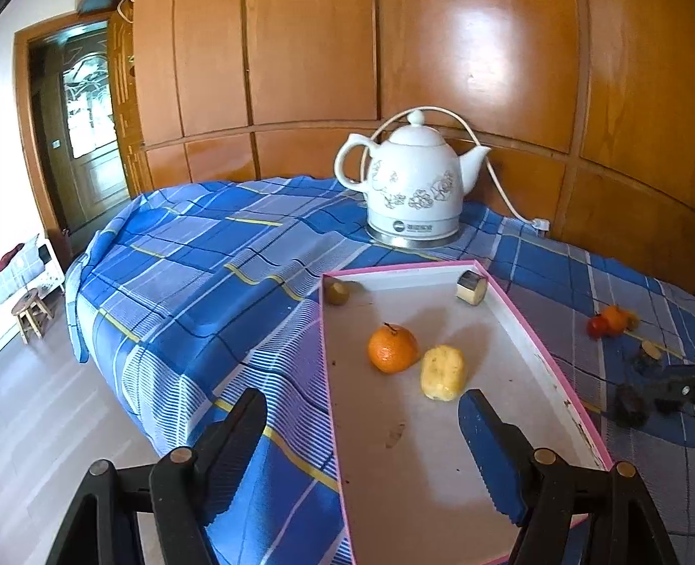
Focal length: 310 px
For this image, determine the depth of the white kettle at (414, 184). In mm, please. 398 millimeters.
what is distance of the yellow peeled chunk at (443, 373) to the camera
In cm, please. 22.1 centimeters.
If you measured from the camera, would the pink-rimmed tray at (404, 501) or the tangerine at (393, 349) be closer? The pink-rimmed tray.
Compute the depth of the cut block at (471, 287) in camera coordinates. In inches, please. 12.2 inches.
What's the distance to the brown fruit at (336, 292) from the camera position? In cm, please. 32.6 centimeters.
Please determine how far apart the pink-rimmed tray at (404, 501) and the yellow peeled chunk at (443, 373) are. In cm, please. 10.1 centimeters.
